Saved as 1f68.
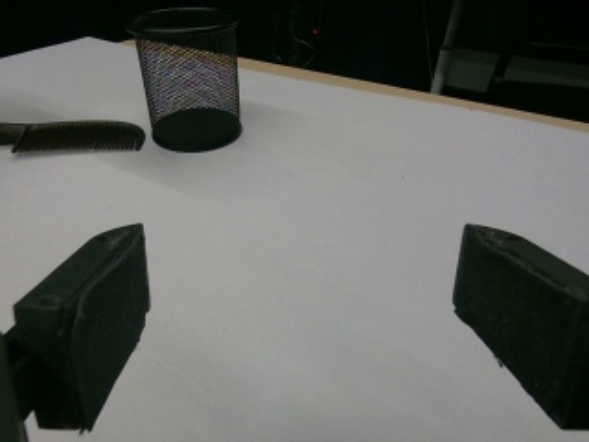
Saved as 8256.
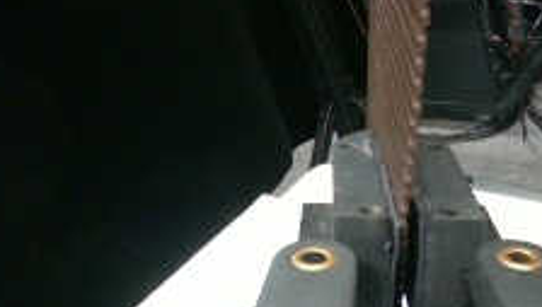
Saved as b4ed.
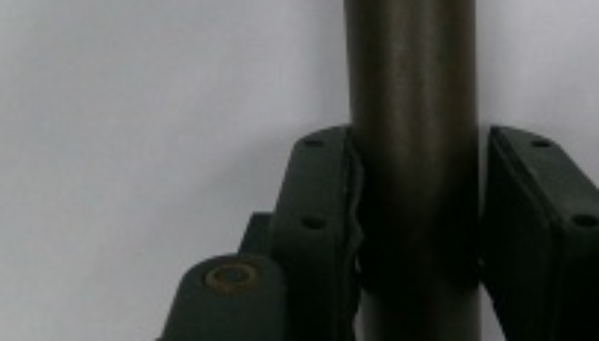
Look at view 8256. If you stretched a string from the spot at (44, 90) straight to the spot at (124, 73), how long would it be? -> Roughly 16.9 centimeters in a straight line.
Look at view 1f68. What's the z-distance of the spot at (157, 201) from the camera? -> It's about 28.0 centimeters away.
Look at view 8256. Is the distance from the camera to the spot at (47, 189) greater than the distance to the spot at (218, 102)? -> No
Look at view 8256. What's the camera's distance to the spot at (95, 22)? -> That's 113.9 centimeters.
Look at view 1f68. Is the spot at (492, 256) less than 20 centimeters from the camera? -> Yes
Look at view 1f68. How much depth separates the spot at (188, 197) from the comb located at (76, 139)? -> The comb located at (76, 139) is 5.6 centimeters farther back.
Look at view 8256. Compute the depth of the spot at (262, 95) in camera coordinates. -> I'd say 147.7 centimeters.
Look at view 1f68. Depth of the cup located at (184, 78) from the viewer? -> Roughly 30.0 centimeters.
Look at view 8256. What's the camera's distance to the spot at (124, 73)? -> Depth: 119.8 centimeters.
